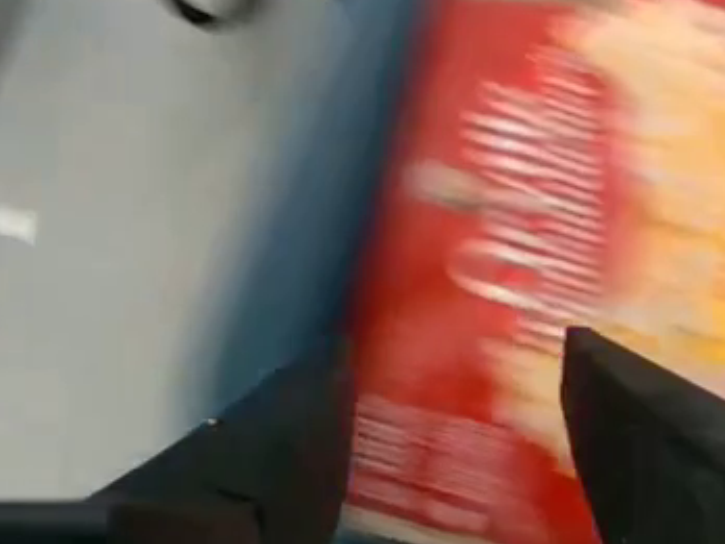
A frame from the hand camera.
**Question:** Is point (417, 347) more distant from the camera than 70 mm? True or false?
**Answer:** True

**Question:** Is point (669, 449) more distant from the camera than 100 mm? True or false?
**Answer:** False

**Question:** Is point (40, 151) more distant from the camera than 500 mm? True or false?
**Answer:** False

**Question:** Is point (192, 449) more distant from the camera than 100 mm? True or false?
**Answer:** False

